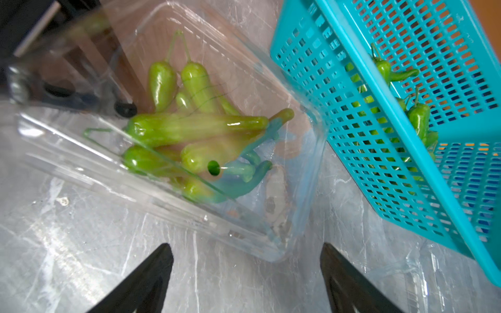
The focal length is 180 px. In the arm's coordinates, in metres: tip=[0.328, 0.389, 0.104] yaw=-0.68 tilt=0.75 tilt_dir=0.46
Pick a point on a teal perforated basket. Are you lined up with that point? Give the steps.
Teal perforated basket: pixel (379, 141)
Going straight down, the gripper lands at: (214, 225)
Error right in the image ≈ 0.152 m
Error up in the image ≈ 0.079 m
Image right, in the arm's axes = (cos(yaw), sin(yaw)) = (cos(-0.68), sin(-0.68)) = (0.778, -0.629)
Image up, in the arm's axes = (-sin(yaw), cos(yaw)) = (0.629, 0.778)
Move = error right · image right + error up · image up = 0.152 · (0.778, -0.629) + 0.079 · (0.629, 0.778) = (0.168, -0.034) m
Goal = tip + move = (0.328, 0.389) + (0.168, -0.034) = (0.496, 0.355) m
Distance to move = √(0.168² + (-0.034)²) = 0.171 m
Lined up (within 0.02 m)? 0.171 ≥ 0.02, so no
